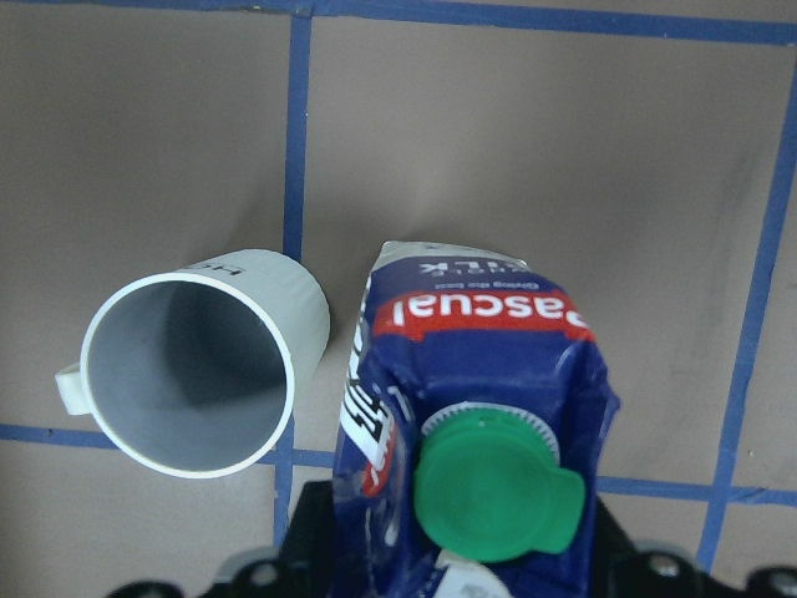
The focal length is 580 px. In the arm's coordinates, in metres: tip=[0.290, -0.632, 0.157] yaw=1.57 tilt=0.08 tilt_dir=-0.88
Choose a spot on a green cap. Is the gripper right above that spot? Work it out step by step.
Green cap: pixel (498, 492)
Spot straight below the gripper: (444, 511)
Gap right in the picture: about 0.011 m
Gap up in the picture: about 0.026 m
Picture right, in the arm's axes = (cos(yaw), sin(yaw)) = (cos(1.57), sin(1.57)) = (0.001, 1.000)
Picture up, in the arm's axes = (-sin(yaw), cos(yaw)) = (-1.000, 0.001)
Move = gap right * picture right + gap up * picture up = 0.011 * (0.001, 1.000) + 0.026 * (-1.000, 0.001) = (-0.026, 0.011) m
Target = tip + move = (0.290, -0.632) + (-0.026, 0.011) = (0.264, -0.621) m
Length of the move = sqrt((-0.026)^2 + 0.011^2) = 0.028 m
Lined up (within 0.02 m)? 0.028 >= 0.02, so no
